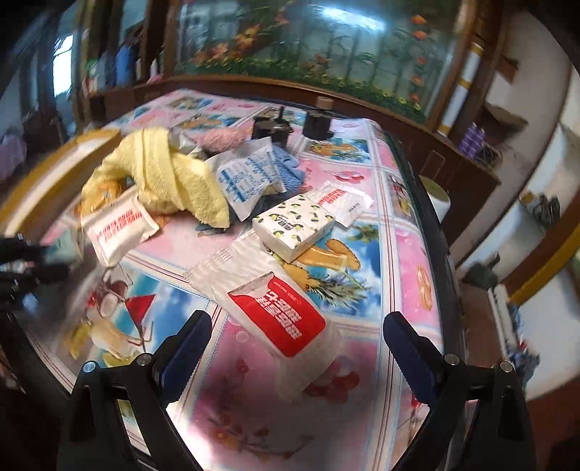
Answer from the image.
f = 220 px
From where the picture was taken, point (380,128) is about 55.7 centimetres away.
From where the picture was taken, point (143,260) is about 18.5 centimetres away.
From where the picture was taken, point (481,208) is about 116.6 centimetres away.
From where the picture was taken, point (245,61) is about 100.9 centimetres away.
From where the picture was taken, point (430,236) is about 29.1 centimetres away.
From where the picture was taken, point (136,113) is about 42.4 centimetres away.
